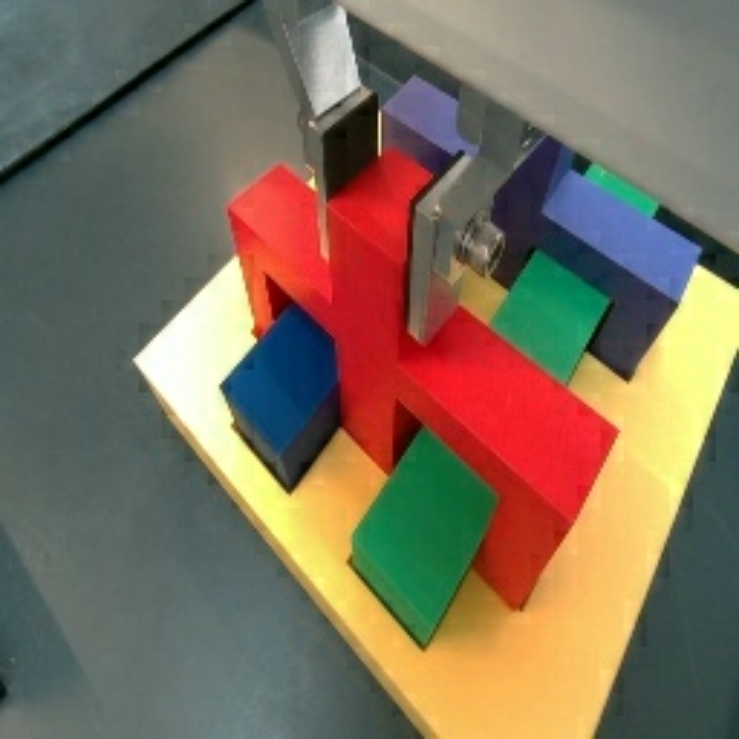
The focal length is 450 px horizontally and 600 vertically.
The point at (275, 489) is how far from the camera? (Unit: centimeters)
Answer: 19.7 cm.
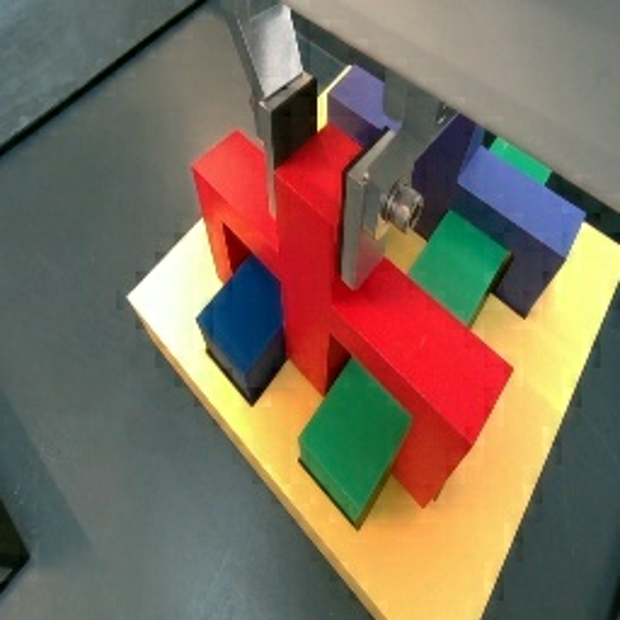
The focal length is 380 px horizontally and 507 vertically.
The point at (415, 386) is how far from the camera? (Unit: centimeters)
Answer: 13.3 cm.
